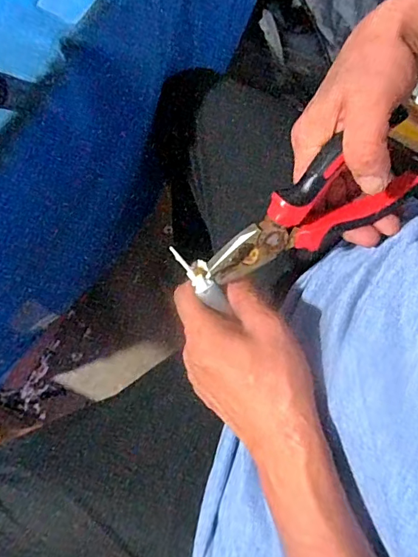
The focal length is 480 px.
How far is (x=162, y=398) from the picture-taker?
52.2 cm

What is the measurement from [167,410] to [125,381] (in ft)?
1.430

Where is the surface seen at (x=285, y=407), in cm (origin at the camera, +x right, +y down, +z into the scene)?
(4.5, 7.1, 28.8)

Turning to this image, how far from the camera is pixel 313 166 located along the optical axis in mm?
295

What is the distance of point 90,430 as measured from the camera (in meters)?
0.515

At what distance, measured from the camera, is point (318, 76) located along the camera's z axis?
98.2 centimetres

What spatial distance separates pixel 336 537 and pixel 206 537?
13.5cm

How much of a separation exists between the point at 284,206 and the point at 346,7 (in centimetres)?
86.2

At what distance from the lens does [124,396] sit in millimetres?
524

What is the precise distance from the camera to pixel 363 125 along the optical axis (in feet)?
0.864

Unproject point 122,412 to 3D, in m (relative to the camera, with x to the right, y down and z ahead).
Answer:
(-0.087, 0.132, 0.521)

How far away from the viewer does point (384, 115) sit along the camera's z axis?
10.25 inches

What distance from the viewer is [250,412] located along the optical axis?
0.300 m

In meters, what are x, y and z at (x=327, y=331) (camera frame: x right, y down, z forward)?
(0.080, 0.032, 0.326)

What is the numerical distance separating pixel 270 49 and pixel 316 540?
0.933 m

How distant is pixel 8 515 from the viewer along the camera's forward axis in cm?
48.0

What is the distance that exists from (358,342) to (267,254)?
0.078 metres
